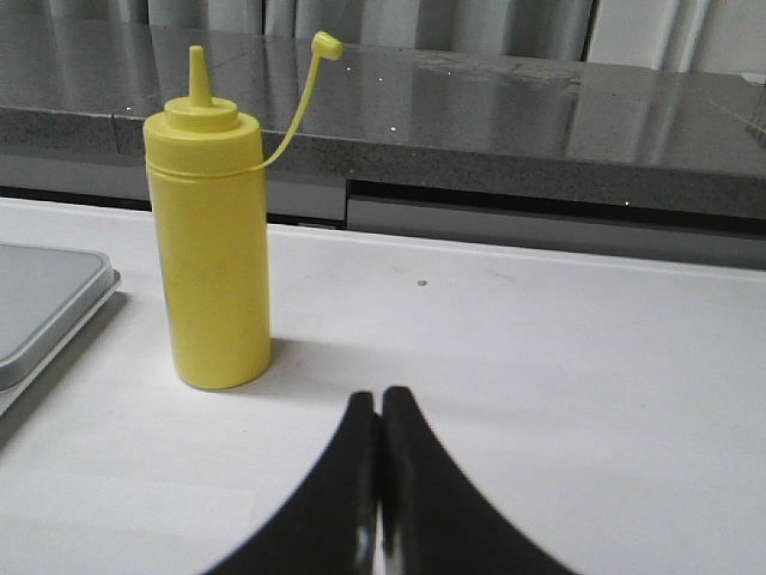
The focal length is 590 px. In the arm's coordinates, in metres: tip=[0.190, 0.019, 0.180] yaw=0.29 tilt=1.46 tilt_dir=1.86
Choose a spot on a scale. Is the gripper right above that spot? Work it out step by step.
Scale: pixel (54, 290)
Spot straight below the gripper: below the image
Error right in the image ≈ -0.217 m
Error up in the image ≈ 0.256 m
Image right, in the arm's axes = (cos(yaw), sin(yaw)) = (cos(0.29), sin(0.29)) = (0.958, 0.286)
Image up, in the arm's axes = (-sin(yaw), cos(yaw)) = (-0.286, 0.958)
Move = error right * image right + error up * image up = -0.217 * (0.958, 0.286) + 0.256 * (-0.286, 0.958) = (-0.281, 0.183) m
New position = tip + move = (0.190, 0.019) + (-0.281, 0.183) = (-0.091, 0.202) m
Length of the move = sqrt((-0.281)^2 + 0.183^2) = 0.335 m
Lined up (within 0.02 m)? 0.335 >= 0.02, so no
